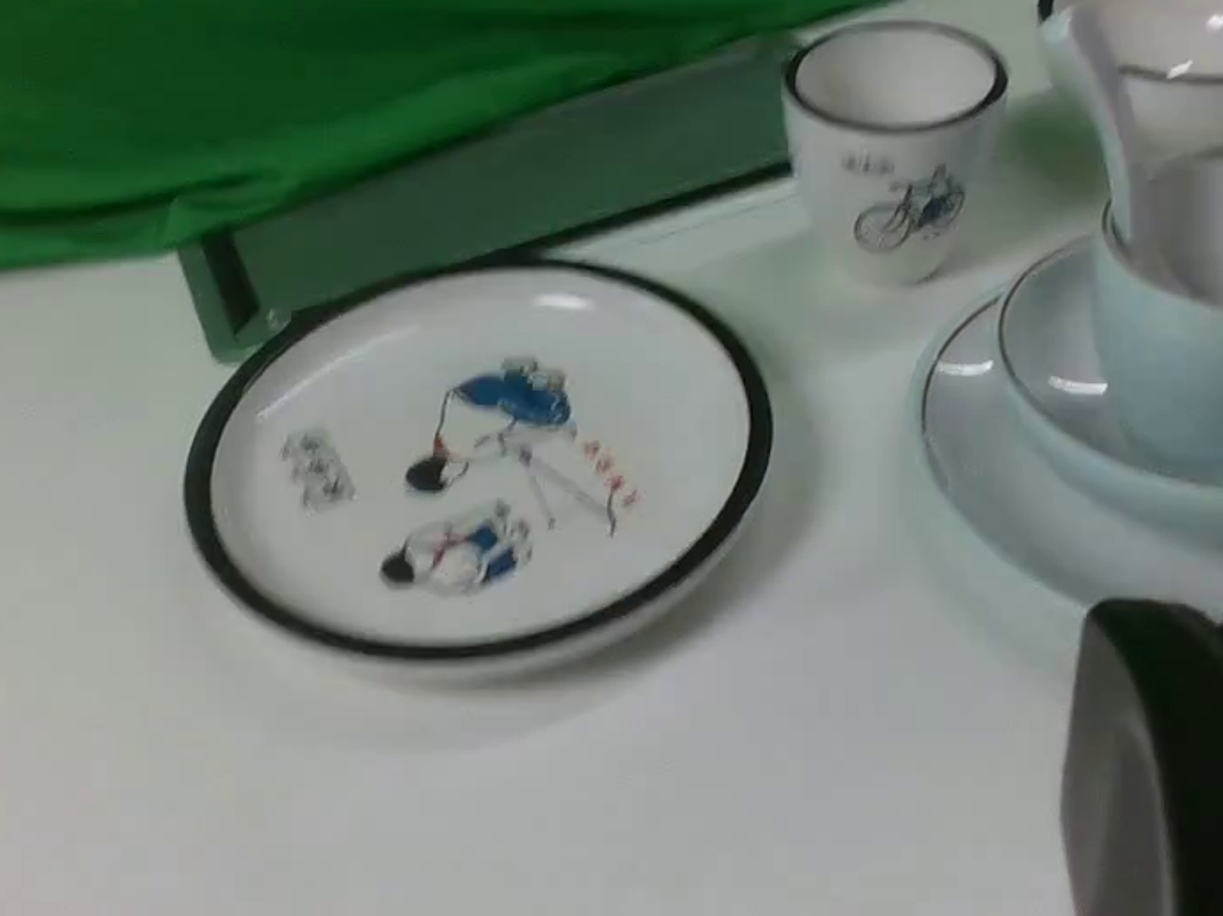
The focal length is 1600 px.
The width of the cup at pixel [895, 89] is 6.8 cm.
